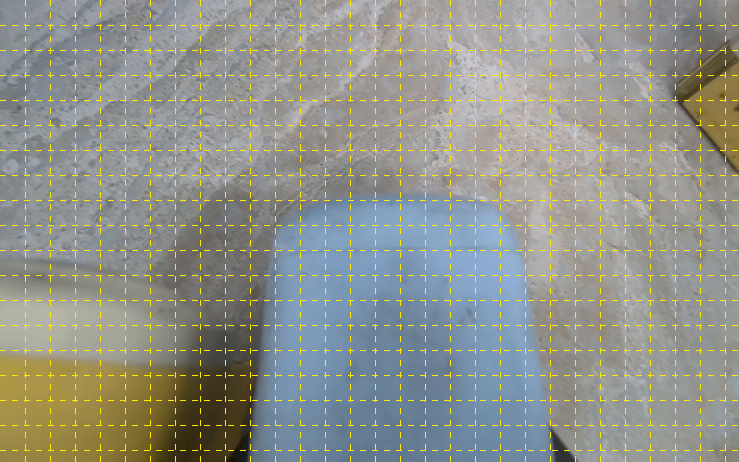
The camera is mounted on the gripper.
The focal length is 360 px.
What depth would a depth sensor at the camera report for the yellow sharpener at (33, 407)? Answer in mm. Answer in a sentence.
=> From where the picture was taken, the yellow sharpener at (33, 407) is about 59 mm away.
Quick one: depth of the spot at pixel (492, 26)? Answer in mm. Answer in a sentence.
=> The camera is separated from the spot at pixel (492, 26) by 195 mm.
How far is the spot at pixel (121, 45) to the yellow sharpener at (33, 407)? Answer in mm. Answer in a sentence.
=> The real-world distance between the spot at pixel (121, 45) and the yellow sharpener at (33, 407) is approximately 171 mm.
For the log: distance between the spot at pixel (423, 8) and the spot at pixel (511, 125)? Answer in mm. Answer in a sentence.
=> The Euclidean distance from the spot at pixel (423, 8) to the spot at pixel (511, 125) measures 82 mm.
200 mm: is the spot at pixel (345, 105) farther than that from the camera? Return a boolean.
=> False
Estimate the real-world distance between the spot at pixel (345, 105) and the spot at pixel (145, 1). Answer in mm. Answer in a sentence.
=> The distance separating the spot at pixel (345, 105) and the spot at pixel (145, 1) is roughly 112 mm.
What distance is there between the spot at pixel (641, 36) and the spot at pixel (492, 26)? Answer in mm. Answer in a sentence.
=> The 3D distance between the spot at pixel (641, 36) and the spot at pixel (492, 26) comes to 98 mm.
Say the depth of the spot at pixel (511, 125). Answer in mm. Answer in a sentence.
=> The range from the camera to the spot at pixel (511, 125) is 176 mm.
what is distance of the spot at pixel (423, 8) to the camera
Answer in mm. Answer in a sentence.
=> From the viewpoint of this photo, the spot at pixel (423, 8) is 195 mm away.
